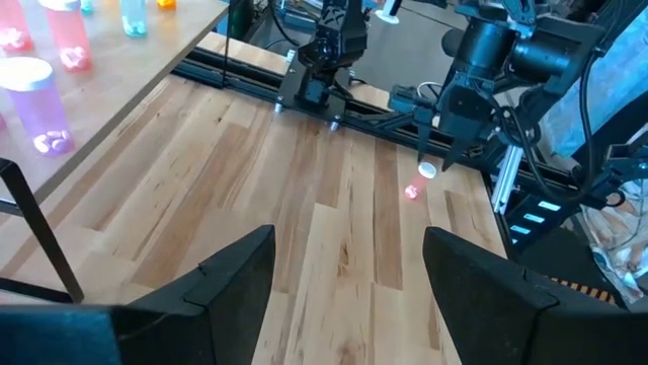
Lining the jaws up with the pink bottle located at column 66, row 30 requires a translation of 9.0 inches to the left and 3.3 inches up.
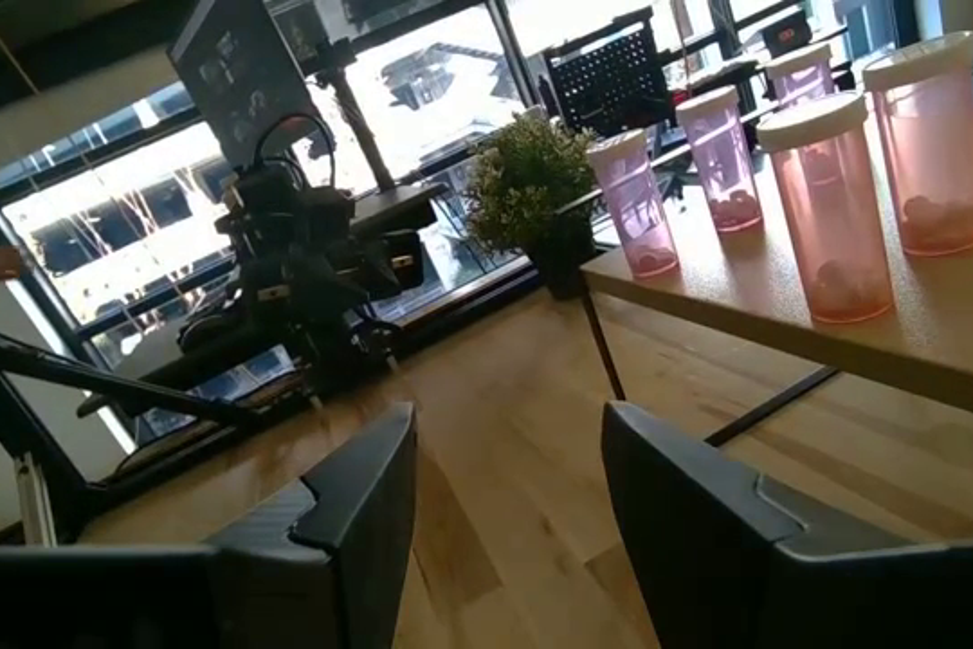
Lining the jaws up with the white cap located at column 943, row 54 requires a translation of 4.8 inches to the right and 2.7 inches up.
